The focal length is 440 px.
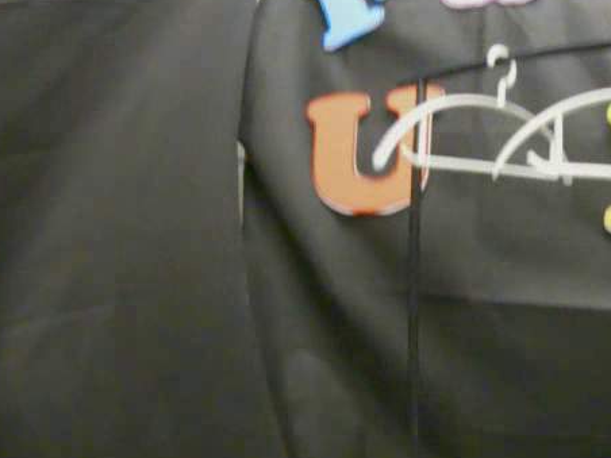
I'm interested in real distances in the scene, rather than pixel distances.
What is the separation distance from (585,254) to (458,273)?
9.77 inches

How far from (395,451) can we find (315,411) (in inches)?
9.30

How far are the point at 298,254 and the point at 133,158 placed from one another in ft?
1.483

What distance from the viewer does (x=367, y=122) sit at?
0.886 meters

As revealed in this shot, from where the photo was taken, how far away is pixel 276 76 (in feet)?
3.201

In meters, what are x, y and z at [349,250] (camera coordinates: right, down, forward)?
(0.094, 0.052, 0.922)

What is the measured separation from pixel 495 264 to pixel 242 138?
0.664 meters

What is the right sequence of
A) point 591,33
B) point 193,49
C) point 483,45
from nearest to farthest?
point 591,33, point 483,45, point 193,49

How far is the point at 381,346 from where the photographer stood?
89.8 centimetres

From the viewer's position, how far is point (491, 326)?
753 millimetres

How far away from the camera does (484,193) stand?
75.1 centimetres

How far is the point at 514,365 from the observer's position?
0.730 meters

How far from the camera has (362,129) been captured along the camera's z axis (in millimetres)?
891

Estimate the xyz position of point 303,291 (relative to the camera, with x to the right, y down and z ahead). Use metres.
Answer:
(-0.007, 0.162, 1.009)

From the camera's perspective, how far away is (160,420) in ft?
2.671

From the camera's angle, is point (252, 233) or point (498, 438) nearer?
point (498, 438)

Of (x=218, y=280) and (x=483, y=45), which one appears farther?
(x=218, y=280)

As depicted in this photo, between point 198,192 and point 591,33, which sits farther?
point 198,192

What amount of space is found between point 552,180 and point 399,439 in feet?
2.549

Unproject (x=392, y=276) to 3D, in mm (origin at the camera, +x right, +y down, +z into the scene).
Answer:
(180, 111, 877)

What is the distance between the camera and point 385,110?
2.834 ft

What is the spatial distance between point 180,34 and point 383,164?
59.8 centimetres

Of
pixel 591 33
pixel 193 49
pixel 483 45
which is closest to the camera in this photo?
pixel 591 33
